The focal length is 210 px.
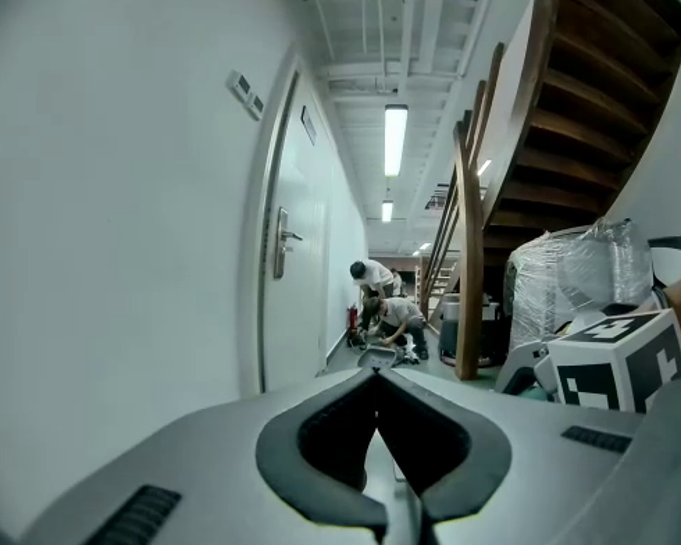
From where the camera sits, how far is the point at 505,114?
1386 mm

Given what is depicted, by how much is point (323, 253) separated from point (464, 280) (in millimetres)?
1475

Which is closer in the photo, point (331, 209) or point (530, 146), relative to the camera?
point (530, 146)

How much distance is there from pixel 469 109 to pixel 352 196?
2394 millimetres

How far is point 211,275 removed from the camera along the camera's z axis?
2.580 feet

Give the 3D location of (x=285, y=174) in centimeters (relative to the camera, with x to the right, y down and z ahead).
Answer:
(-35.8, -61.1, 124.6)

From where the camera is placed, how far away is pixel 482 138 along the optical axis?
150.5 cm

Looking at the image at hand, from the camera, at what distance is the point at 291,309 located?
149.5 centimetres

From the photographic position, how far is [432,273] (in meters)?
3.21

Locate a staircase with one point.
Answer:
(583, 95)

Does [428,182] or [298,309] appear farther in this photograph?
[428,182]

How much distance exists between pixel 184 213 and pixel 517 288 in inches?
72.52

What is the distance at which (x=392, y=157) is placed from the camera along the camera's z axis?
255.2 cm

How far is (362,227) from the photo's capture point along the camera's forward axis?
4.16 m

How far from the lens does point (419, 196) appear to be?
12.235 feet

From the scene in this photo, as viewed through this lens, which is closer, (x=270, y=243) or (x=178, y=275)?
(x=178, y=275)

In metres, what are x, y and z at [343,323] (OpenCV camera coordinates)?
(0.052, 0.922, 3.766)

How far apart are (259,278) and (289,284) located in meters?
0.35
